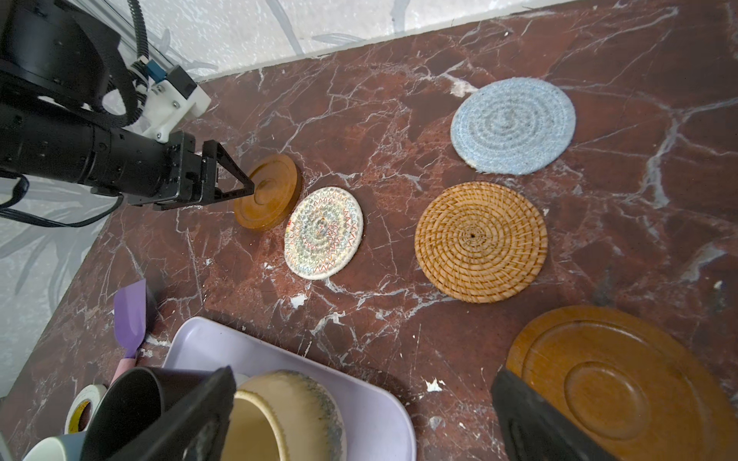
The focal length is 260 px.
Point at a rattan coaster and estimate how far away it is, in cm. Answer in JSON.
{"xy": [480, 232], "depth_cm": 23.3}
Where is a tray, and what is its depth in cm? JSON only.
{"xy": [208, 346], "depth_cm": 31.4}
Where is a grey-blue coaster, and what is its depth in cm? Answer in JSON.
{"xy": [513, 123], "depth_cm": 25.4}
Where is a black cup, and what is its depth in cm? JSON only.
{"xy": [147, 391], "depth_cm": 22.2}
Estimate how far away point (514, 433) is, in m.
0.081
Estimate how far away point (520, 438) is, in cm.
8.0
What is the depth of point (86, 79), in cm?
19.8
